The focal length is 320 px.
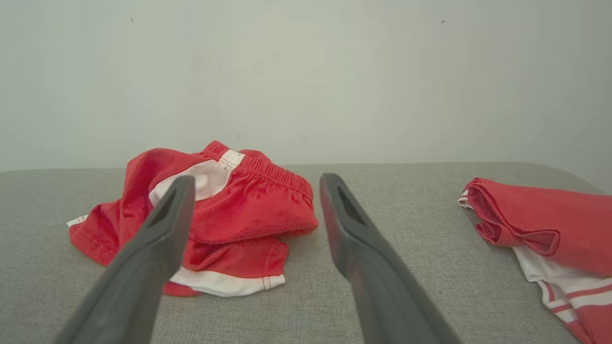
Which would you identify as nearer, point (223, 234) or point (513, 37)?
point (223, 234)

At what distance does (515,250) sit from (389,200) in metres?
0.120

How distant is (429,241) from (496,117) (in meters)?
0.358

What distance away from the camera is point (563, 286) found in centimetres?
26.3

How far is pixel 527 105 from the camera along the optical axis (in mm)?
547

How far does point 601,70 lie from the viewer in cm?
50.6

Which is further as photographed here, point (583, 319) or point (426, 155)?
point (426, 155)

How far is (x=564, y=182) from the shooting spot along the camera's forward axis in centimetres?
45.3

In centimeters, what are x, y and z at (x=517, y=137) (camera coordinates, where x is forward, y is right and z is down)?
(57.3, 35.9, -6.1)

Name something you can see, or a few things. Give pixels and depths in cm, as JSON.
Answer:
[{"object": "folded garment", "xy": [575, 241], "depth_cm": 26.5}]

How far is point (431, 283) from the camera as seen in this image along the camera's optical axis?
0.272 meters

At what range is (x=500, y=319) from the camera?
0.820 ft

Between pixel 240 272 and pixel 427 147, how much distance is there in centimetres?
45.6

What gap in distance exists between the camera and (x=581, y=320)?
24.0 cm

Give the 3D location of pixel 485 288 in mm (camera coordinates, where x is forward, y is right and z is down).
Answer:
(272, 142, 92)

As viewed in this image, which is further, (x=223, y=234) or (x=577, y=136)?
(x=577, y=136)

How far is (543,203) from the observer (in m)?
0.312

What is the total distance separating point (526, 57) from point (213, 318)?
22.56 inches
